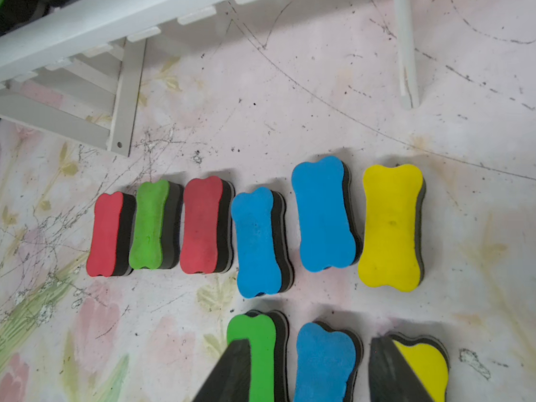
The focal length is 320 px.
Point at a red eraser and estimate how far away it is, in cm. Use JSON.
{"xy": [115, 208], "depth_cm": 29.3}
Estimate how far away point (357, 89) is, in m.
0.247
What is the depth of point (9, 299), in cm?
35.9
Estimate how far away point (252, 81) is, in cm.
29.0
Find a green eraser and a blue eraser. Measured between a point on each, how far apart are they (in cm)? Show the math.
Green eraser: pixel (156, 228), depth ~ 26.8 cm
Blue eraser: pixel (331, 245), depth ~ 20.8 cm
Gap across the image ~ 14.2 cm
Depth gap = 26.8 - 20.8 = 6.0 cm
Total distance = sqrt(gap across the image**2 + depth gap**2) = sqrt(14.2**2 + 6.0**2) = 15.4 cm
